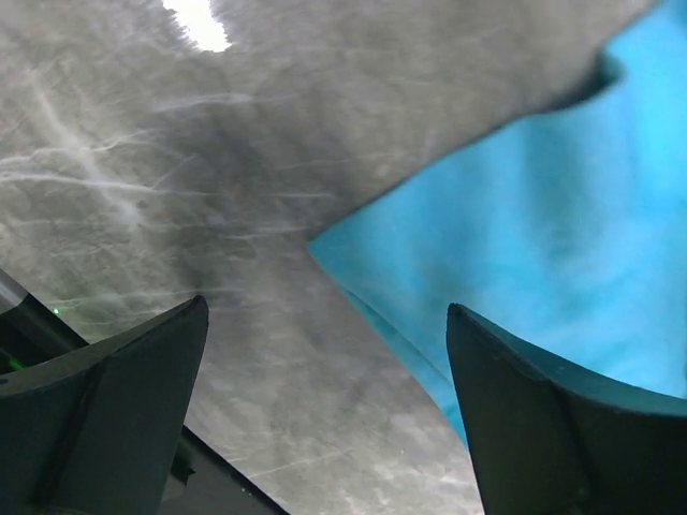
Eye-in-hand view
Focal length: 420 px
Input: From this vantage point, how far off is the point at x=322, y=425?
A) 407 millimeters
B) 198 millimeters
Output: B) 198 millimeters
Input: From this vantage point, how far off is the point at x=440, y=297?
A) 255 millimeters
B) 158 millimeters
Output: B) 158 millimeters
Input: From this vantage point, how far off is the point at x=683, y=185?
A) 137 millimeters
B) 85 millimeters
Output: A) 137 millimeters
